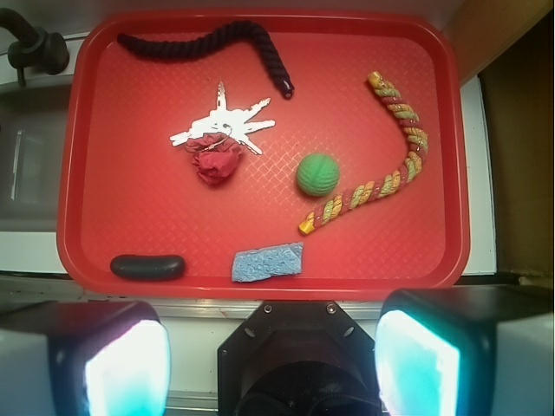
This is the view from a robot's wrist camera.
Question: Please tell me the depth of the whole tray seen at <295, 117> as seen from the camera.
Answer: The depth is 298 mm.

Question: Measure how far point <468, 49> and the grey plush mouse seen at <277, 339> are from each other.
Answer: The camera can't see the grey plush mouse from here.

